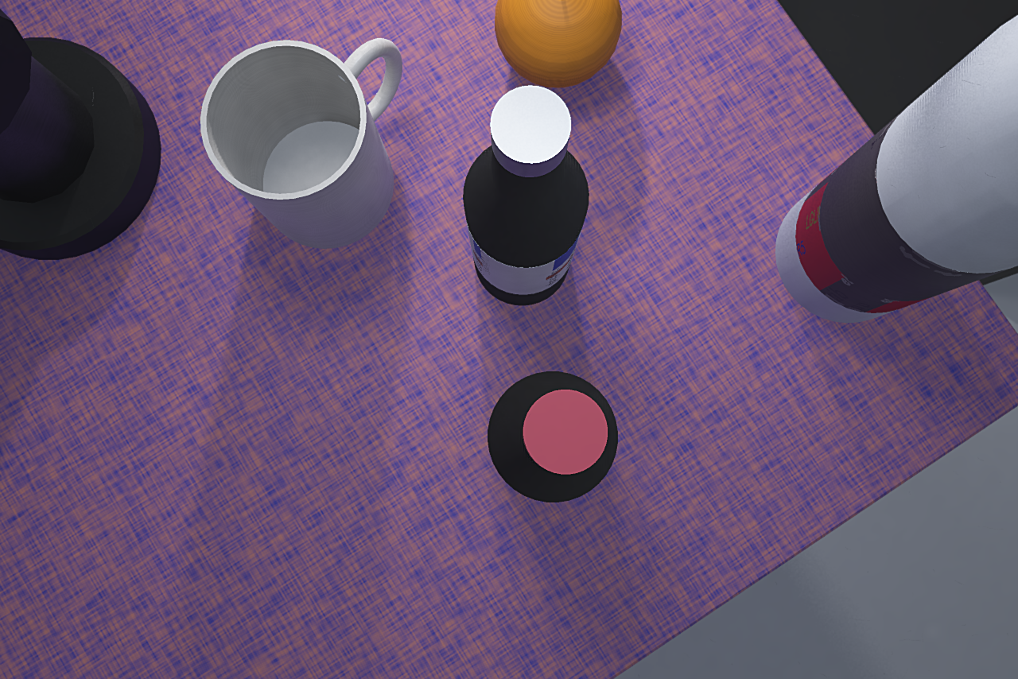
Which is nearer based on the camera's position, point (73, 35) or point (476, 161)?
point (476, 161)

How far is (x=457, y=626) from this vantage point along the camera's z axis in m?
0.530

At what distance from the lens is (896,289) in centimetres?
45.2

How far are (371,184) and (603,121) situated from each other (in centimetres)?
16.2

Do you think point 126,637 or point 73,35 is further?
point 73,35

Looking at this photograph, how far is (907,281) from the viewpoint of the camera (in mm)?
434

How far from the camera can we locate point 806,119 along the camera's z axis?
570 mm

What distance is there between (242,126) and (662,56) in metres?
0.268

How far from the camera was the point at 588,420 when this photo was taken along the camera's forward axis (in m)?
0.315

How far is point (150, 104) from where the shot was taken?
571 mm

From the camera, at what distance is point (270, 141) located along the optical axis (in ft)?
1.809

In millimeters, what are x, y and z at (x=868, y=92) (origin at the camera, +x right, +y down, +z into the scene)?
(472, -325, 1167)

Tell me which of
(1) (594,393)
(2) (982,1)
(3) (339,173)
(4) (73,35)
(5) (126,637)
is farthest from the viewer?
(2) (982,1)

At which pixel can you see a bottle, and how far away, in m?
(526,199), 0.372 m

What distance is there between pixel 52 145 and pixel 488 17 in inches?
10.81

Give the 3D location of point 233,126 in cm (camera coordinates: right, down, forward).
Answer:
(-15.4, -11.9, 49.5)

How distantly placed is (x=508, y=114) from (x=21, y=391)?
0.389 meters

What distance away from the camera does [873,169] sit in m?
0.409
